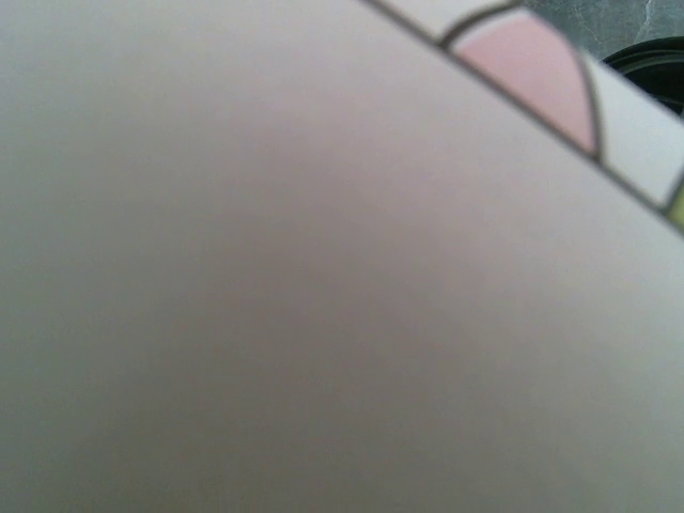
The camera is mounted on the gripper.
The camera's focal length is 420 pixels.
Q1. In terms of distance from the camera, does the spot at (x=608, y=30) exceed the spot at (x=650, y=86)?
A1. Yes

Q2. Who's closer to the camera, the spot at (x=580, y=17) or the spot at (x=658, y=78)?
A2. The spot at (x=658, y=78)

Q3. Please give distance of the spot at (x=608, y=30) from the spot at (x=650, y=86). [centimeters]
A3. Roughly 8.0 cm

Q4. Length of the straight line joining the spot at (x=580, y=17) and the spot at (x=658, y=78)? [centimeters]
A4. Roughly 8.1 cm

